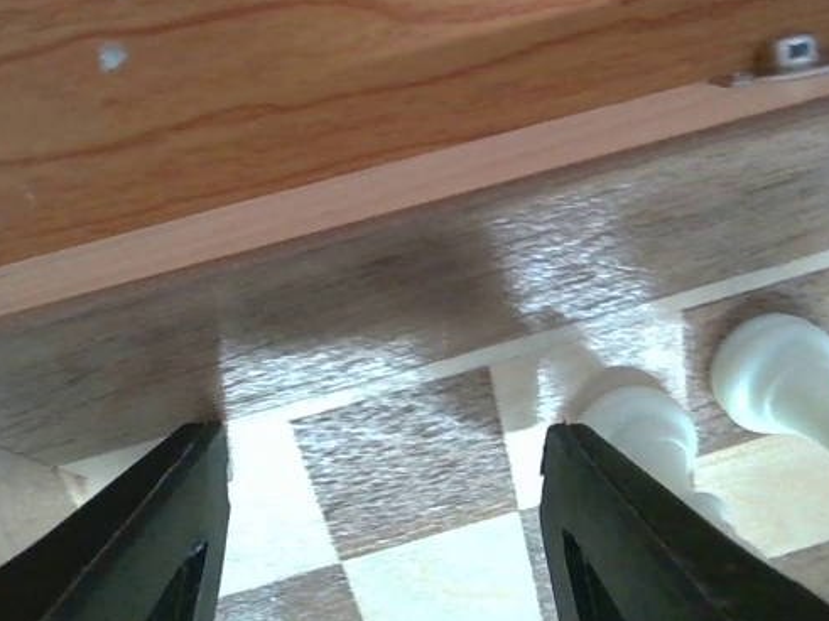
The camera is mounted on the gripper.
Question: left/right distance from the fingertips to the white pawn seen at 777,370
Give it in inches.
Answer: 2.2in right.

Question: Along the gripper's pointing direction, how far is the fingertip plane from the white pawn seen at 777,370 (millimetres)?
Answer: Roughly 6mm.

